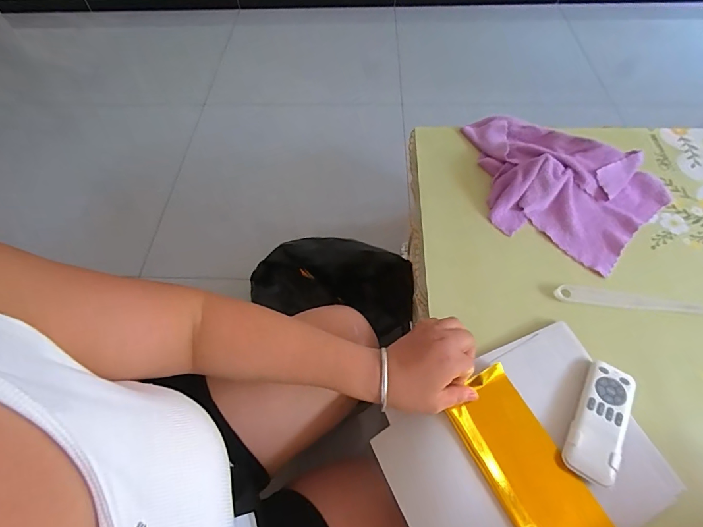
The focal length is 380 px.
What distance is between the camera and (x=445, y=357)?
1.311 ft

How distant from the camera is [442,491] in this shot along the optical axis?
0.39 metres

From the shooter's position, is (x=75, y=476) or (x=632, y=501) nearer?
(x=75, y=476)

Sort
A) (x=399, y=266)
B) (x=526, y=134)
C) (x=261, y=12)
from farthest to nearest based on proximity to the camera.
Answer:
(x=261, y=12) > (x=399, y=266) > (x=526, y=134)

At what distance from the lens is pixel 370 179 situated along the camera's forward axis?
162.4cm

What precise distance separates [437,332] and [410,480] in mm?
153

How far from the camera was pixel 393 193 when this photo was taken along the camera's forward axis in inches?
65.93

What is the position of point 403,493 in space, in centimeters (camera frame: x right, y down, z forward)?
(5.3, 23.5, 40.4)

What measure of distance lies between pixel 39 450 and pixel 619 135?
2.782 ft

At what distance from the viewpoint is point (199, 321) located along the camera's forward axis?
379 mm

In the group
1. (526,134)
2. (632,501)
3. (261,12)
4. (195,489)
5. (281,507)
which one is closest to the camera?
(195,489)

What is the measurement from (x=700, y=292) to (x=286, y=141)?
1.36m

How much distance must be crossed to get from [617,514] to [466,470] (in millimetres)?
143

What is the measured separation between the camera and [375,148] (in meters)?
1.53

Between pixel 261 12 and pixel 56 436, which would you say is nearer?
pixel 56 436

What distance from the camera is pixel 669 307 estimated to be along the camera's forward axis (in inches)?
19.94

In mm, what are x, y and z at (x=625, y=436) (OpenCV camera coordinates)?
(284, 179, 416)

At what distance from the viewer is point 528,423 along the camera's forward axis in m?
0.43

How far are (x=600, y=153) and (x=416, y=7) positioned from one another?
71.78 inches

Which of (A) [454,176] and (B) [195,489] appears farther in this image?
(A) [454,176]

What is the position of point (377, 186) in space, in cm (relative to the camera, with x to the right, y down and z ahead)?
(10.8, -33.5, 164.9)

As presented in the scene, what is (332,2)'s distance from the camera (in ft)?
5.86

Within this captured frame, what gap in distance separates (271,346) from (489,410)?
25.5 cm
